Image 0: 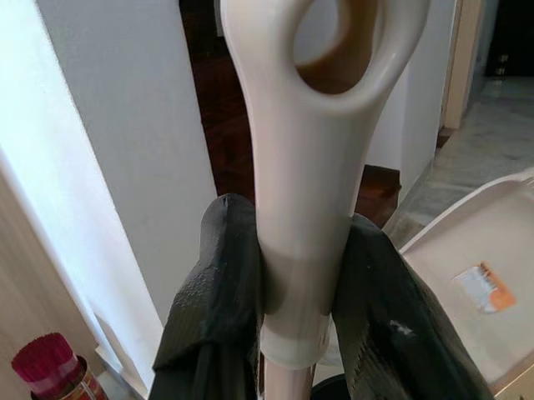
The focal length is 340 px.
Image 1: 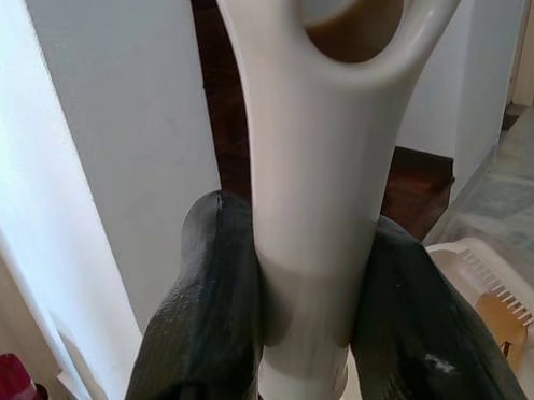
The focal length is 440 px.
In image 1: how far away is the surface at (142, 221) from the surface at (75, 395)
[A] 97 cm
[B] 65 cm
B
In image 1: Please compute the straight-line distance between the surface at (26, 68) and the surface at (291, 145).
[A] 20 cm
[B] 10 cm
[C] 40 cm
C
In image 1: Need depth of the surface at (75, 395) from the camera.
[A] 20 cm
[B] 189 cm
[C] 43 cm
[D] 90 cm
D
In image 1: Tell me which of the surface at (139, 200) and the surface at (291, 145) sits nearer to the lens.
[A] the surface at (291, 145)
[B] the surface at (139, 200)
A
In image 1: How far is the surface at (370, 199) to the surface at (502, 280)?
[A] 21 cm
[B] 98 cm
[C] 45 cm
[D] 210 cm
C
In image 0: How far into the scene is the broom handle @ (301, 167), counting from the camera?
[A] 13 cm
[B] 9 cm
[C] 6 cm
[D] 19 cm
C
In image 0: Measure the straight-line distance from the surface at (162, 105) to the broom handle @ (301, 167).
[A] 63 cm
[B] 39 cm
B
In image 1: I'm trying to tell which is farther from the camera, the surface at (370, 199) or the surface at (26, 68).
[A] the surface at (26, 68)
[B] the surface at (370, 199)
A
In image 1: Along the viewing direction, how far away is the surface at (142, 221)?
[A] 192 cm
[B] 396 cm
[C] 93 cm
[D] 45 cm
D
